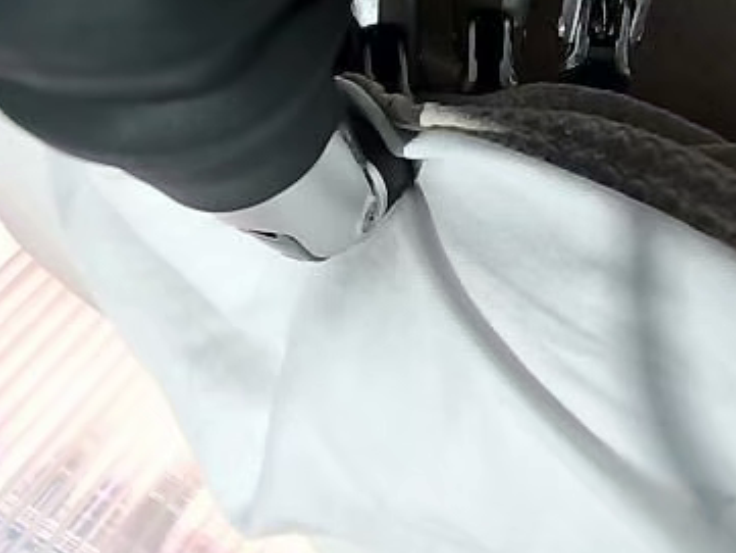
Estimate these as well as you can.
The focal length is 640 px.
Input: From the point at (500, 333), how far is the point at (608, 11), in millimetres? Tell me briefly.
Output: roughly 61 millimeters
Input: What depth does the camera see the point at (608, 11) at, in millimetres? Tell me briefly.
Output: About 110 millimeters from the camera.
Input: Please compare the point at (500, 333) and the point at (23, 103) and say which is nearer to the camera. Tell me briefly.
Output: The point at (23, 103), it seems.
